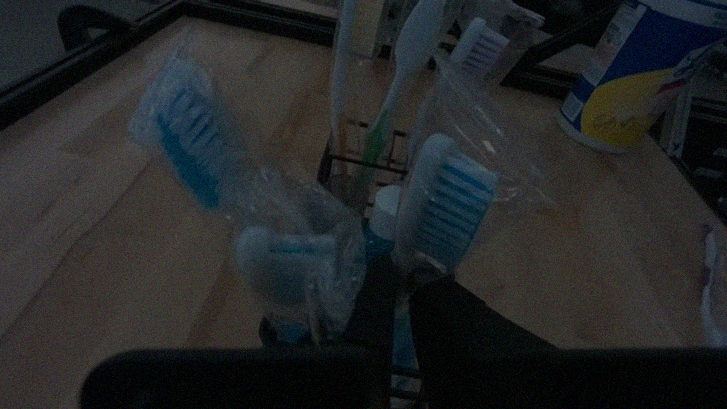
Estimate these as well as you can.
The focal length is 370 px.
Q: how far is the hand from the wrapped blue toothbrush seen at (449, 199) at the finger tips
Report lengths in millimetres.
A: 29 mm
